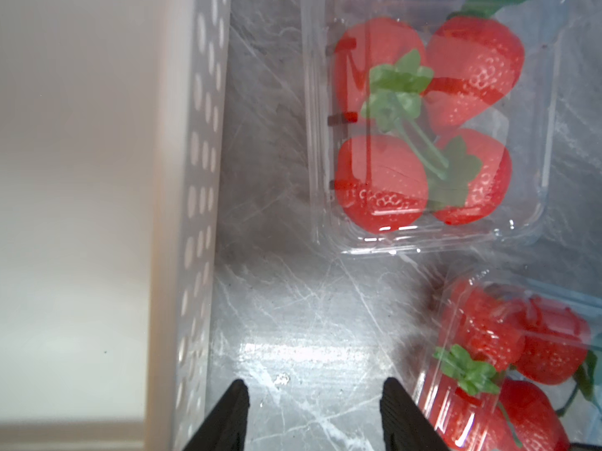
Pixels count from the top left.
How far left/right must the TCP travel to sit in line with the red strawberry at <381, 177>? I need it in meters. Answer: 0.025 meters right
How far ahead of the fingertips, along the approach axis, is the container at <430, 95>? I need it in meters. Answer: 0.054 meters
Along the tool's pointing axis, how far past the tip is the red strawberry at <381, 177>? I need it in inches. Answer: 1.7 inches
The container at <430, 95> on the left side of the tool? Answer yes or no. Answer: no
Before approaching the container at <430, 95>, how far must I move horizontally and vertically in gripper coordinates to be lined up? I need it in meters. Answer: 0.043 meters right, then 0.085 meters up
